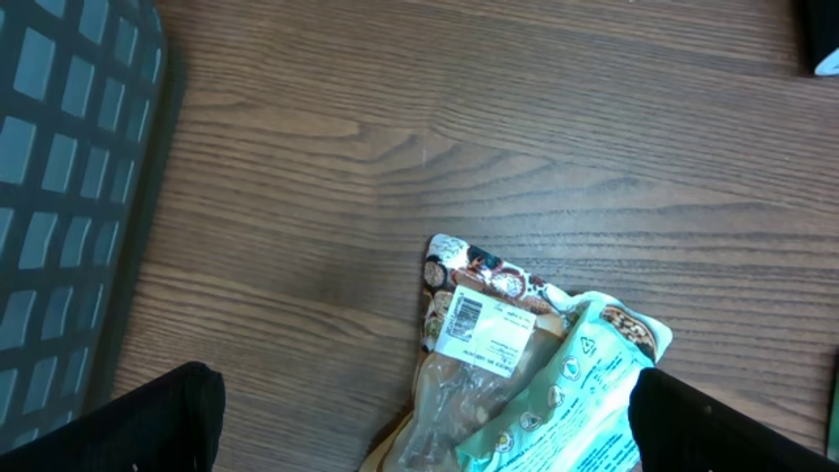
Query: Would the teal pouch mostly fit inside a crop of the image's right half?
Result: yes
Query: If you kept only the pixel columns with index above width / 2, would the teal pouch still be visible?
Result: yes
